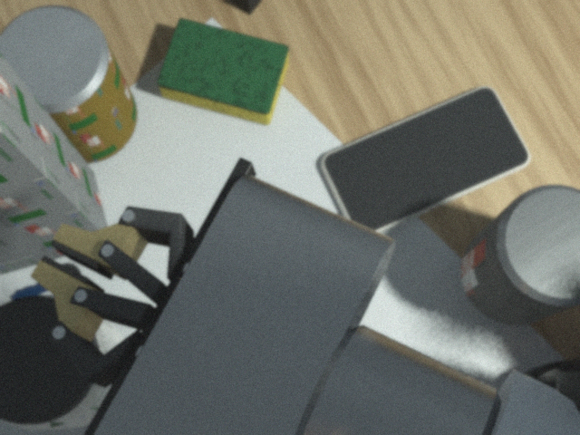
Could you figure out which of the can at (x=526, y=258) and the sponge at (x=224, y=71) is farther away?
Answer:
the sponge
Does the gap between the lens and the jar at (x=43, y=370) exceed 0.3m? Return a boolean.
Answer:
true
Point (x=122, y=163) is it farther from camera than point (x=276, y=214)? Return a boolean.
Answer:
true
